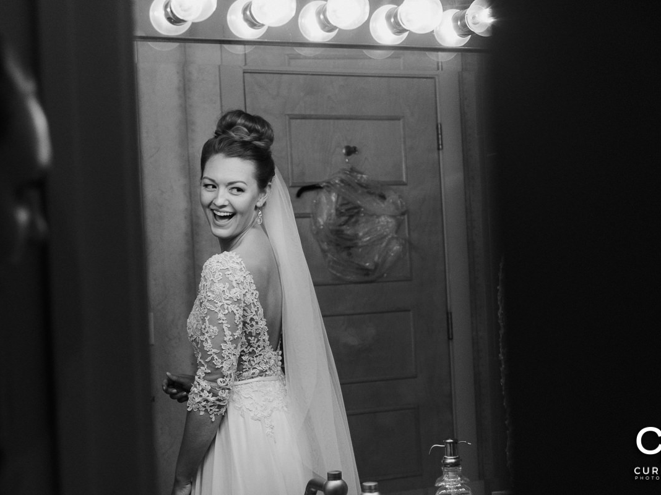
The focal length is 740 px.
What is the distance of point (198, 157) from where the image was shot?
1.48m

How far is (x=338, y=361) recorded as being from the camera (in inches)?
62.4

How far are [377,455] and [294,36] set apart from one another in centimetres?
87

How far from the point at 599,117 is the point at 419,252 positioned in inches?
34.6

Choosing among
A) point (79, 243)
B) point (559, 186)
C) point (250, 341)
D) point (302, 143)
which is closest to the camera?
point (79, 243)

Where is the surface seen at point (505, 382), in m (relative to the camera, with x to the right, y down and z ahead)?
(0.22, 0.17, 0.93)

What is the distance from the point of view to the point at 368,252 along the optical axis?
1629mm

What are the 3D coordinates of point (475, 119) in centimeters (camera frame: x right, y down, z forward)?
(32, -28, 163)

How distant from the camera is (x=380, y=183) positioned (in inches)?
64.2

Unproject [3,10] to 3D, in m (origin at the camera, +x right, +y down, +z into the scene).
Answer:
(-0.28, -0.21, 0.64)

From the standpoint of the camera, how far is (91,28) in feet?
2.16

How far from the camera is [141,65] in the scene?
1442 mm

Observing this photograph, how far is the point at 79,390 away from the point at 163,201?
2.85ft

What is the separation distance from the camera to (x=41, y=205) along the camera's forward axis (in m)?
0.63

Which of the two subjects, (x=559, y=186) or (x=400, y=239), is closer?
(x=559, y=186)

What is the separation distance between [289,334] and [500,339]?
14.6 inches

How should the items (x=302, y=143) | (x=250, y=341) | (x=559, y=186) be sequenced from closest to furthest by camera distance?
(x=559, y=186) < (x=250, y=341) < (x=302, y=143)

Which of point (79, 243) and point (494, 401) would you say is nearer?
point (79, 243)

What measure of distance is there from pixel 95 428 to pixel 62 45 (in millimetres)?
337

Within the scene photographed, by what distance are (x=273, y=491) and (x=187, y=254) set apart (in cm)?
51

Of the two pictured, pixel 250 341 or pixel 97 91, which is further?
pixel 250 341

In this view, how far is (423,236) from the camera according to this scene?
1661 millimetres

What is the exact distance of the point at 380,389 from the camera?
1599 millimetres
